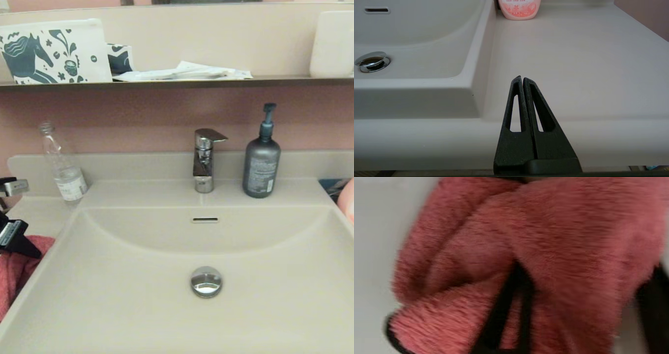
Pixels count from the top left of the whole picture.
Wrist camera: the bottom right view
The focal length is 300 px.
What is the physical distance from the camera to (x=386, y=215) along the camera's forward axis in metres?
0.18

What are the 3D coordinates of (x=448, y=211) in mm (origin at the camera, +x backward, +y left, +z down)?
(-159, 31, -28)

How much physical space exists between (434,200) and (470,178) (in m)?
0.03

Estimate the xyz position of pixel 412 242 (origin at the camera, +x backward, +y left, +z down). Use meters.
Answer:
(-0.168, 0.052, -0.012)

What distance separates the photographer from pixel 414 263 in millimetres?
170

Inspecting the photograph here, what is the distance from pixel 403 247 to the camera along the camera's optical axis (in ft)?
0.58

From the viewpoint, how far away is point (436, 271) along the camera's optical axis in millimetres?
159

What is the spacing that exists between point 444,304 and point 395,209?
0.07 meters

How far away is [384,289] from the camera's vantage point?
0.20 m

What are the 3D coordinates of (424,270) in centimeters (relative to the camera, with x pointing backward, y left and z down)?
(-16.9, 4.6, 0.3)

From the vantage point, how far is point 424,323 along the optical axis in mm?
139

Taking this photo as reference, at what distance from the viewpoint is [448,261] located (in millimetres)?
154

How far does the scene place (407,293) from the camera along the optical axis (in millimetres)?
173

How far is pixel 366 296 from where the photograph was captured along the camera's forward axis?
198 mm
